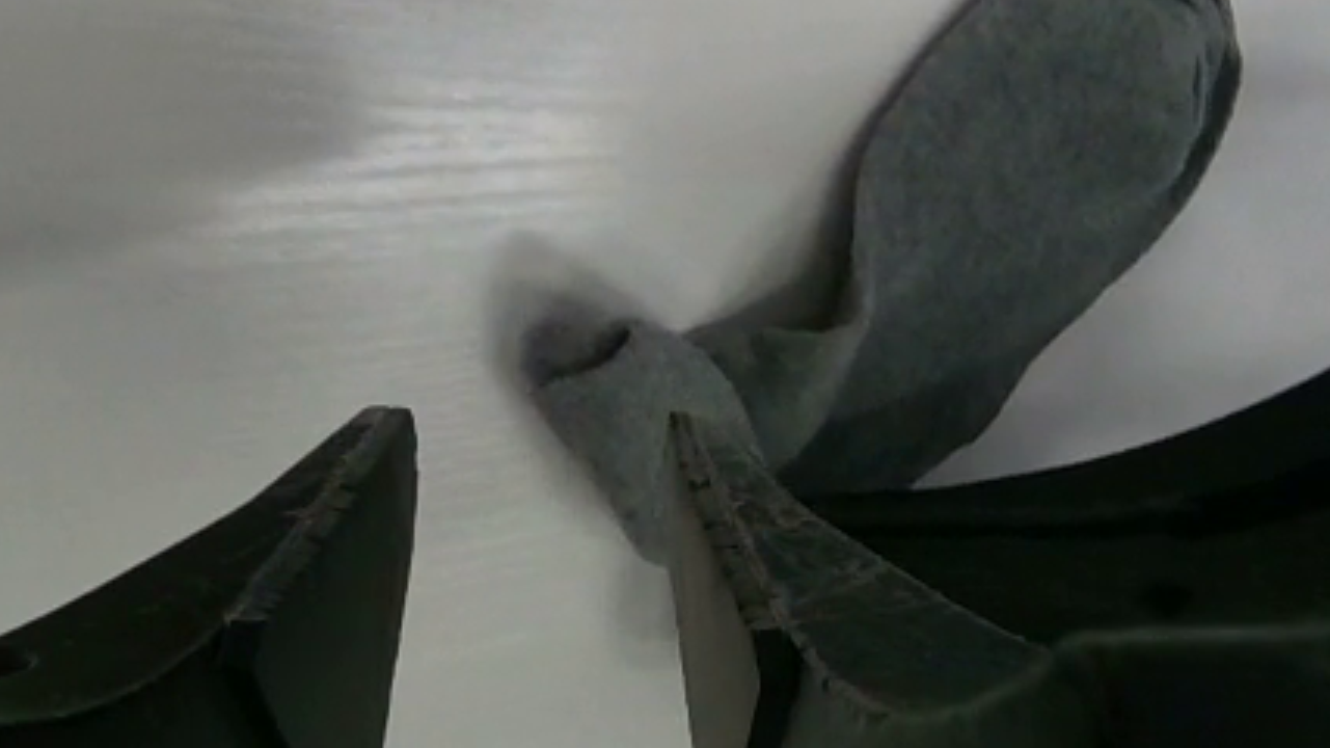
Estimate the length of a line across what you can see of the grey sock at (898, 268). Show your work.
Physical size ~ 15.9 cm
Opposite edges: (608, 494), (1228, 12)
Size in pixels = sqrt((1228 - 608)**2 + (494 - 12)**2) = 785 px
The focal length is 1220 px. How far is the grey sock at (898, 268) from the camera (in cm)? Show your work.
Depth = focal length * physical size / size in pixels = 1220 * 15.9 / 785 = 24.7 cm
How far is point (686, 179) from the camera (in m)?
0.213
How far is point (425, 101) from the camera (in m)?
0.183
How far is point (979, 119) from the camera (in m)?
0.236
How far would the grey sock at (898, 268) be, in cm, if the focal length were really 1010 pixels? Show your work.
Depth = focal length * physical size / size in pixels = 1010 * 15.9 / 785 = 20.5 cm
